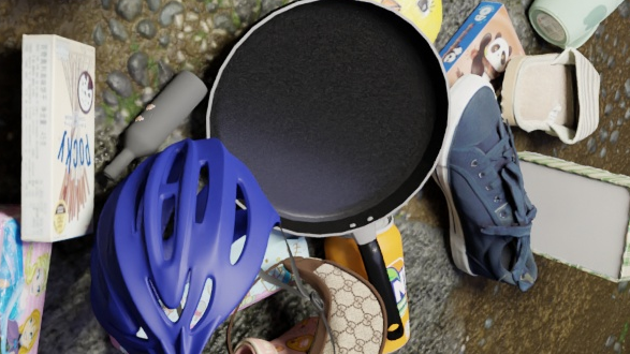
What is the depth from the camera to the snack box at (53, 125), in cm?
73.9
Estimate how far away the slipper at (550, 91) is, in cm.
117.5
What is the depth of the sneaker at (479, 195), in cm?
107.3
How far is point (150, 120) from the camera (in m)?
0.814
